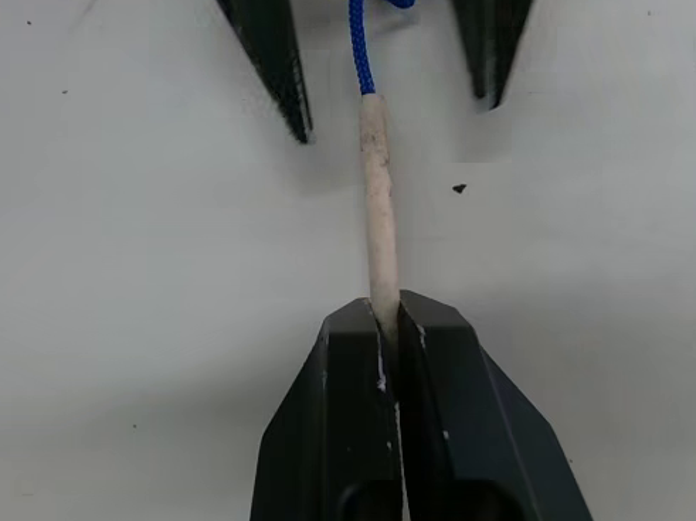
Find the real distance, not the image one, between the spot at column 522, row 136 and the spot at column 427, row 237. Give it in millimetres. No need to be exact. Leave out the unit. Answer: 29
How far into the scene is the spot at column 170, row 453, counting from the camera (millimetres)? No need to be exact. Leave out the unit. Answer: 98
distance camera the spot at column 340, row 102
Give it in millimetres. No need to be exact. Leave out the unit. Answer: 114
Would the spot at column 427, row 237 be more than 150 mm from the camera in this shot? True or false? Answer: False
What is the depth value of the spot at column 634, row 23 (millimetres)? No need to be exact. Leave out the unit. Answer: 122
